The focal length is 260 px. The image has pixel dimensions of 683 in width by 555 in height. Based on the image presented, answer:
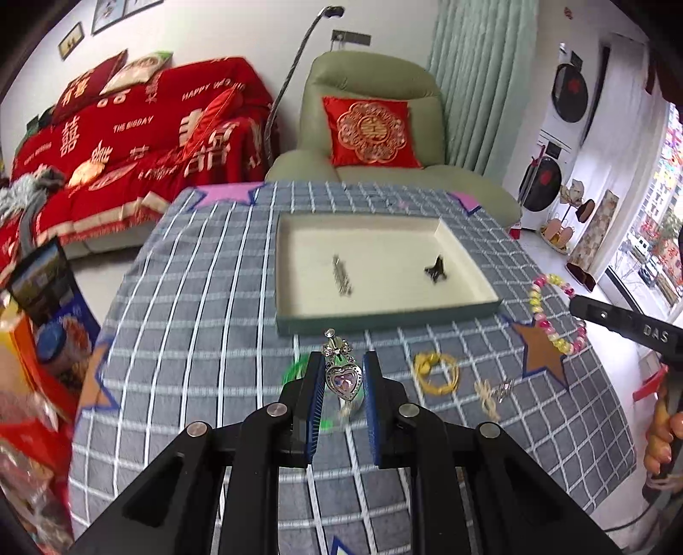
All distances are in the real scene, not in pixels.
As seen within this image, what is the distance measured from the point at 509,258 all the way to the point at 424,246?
202mm

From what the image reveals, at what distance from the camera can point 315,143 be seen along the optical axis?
107.9 centimetres

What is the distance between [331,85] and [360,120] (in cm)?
30.7

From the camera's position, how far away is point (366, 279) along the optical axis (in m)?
0.352

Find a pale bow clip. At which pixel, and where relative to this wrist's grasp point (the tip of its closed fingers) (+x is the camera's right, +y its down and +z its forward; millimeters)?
[488, 403], offset (158, 87, 109)

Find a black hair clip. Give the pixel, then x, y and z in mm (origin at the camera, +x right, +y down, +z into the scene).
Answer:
(436,271), at (132, -30, 364)

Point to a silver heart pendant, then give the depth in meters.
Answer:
(342,378), 0.121 meters

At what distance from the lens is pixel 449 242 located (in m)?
0.429

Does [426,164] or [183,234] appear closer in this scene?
[183,234]

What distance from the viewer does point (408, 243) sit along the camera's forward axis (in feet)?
1.413

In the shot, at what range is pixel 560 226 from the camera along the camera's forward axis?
1.707 metres

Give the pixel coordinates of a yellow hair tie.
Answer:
(436, 372)

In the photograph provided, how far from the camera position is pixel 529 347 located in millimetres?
299

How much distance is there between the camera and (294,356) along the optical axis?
0.262 metres

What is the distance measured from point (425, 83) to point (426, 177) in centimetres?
68.6

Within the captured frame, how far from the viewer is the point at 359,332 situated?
291 millimetres

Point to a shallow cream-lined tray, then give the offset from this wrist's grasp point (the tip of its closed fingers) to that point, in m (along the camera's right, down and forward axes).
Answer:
(384, 318), offset (0.044, -0.007, 0.150)

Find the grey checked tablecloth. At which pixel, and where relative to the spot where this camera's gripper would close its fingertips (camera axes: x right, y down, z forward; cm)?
(192, 299), offset (-19.2, -2.6, 16.4)

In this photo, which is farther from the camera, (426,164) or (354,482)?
(426,164)

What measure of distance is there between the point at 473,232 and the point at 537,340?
0.280m

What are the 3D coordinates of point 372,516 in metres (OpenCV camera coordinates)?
(0.023, 0.184, 0.158)

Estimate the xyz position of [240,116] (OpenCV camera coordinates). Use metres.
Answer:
(-0.462, -0.785, 0.920)

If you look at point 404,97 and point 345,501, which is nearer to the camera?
point 345,501
